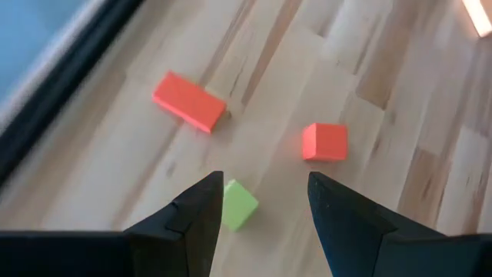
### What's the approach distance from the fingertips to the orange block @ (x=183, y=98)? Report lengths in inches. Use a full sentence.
The fingertips would come level with the orange block @ (x=183, y=98) after a forward move of 4.9 in.

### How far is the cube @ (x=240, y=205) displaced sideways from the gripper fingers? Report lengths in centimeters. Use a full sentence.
The lateral offset of the cube @ (x=240, y=205) from the gripper fingertips is 1.6 cm to the left.

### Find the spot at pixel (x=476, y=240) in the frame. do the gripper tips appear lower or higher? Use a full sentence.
The gripper tips are higher in the frame.

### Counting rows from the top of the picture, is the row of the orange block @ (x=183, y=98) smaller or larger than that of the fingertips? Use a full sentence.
The row number is smaller for the orange block @ (x=183, y=98).

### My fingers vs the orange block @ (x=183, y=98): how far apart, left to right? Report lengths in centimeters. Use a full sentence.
The left/right displacement of the orange block @ (x=183, y=98) relative to the tool tip is 6.8 cm to the left.

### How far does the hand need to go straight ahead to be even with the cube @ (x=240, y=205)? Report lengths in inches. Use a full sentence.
Looking down the gripper's axis, the fingertips are behind the cube @ (x=240, y=205) by 2.7 in.

